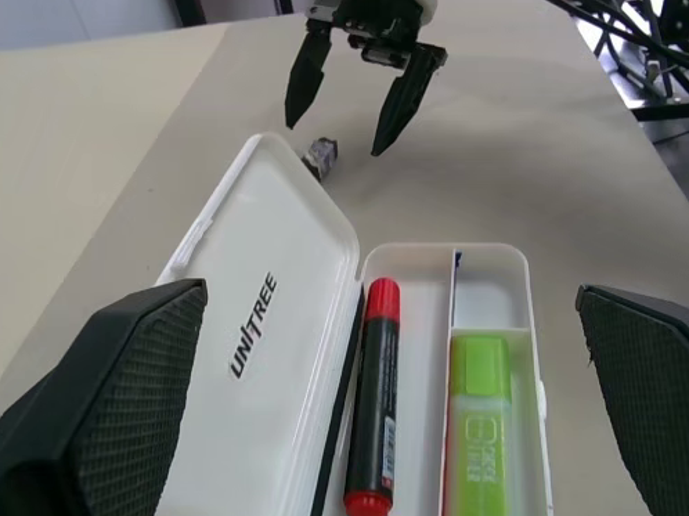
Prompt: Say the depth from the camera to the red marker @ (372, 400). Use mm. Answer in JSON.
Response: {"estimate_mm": 226}

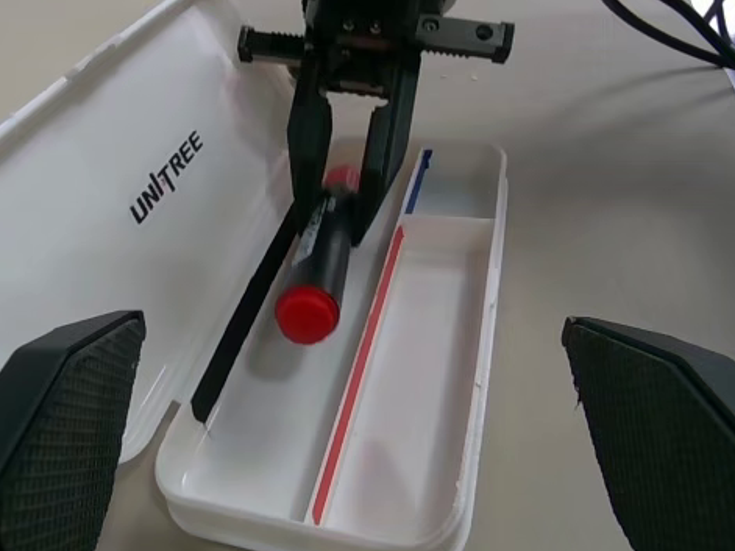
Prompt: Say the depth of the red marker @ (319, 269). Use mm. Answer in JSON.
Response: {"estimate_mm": 208}

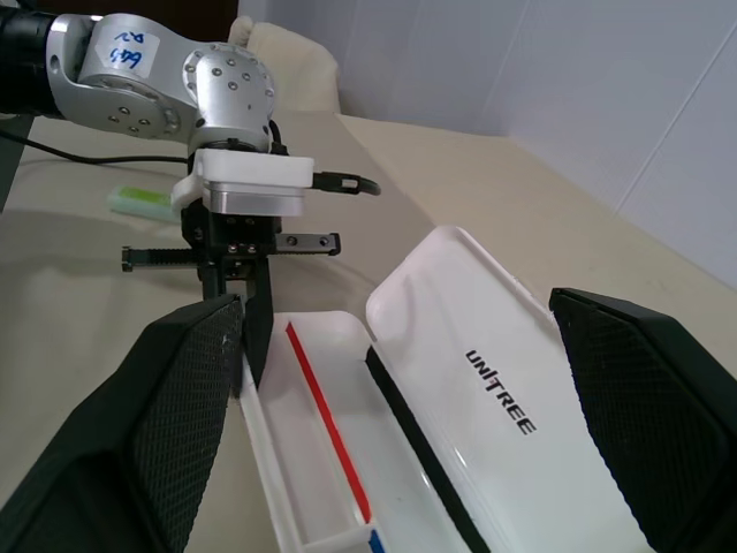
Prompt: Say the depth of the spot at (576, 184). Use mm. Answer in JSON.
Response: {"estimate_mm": 755}

